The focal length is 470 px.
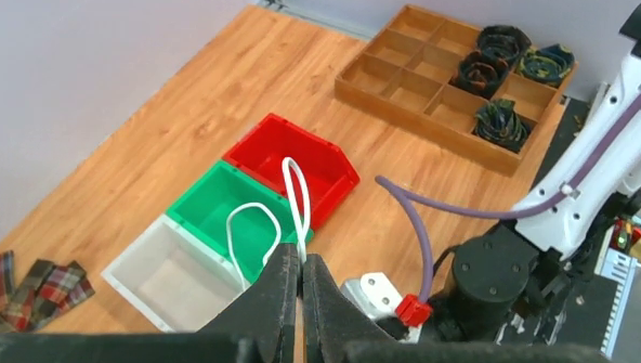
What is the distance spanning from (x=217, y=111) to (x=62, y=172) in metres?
0.297

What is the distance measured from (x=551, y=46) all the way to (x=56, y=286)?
93.1 cm

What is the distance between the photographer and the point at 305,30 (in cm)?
101.6

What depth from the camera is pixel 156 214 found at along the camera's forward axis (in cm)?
76.2

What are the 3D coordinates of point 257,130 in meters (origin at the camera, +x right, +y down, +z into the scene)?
(-0.103, -0.082, 0.755)

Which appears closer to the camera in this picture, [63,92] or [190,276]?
[190,276]

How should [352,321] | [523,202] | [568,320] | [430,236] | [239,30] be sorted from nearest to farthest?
[352,321]
[523,202]
[568,320]
[430,236]
[239,30]

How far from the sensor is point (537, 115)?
0.828 meters

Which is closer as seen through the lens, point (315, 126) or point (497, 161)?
point (497, 161)

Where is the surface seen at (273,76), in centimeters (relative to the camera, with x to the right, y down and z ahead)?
(-9.5, -20.9, 93.8)

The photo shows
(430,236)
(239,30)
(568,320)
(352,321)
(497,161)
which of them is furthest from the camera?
(239,30)

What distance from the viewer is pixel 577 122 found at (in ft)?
2.780

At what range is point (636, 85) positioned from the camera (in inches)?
14.18

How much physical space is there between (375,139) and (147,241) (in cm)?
41.7

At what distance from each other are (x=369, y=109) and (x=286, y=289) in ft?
2.549

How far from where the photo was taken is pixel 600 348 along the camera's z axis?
1.980 feet

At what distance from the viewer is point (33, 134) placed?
0.727m

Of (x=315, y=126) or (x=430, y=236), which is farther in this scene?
(x=315, y=126)

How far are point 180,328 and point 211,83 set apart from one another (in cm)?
49.9

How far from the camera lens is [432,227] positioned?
0.723 m

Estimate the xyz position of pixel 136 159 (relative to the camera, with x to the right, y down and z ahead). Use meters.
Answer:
(-0.332, -0.039, 0.831)

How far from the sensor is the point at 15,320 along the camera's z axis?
65.2 centimetres

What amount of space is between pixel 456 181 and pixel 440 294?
396mm
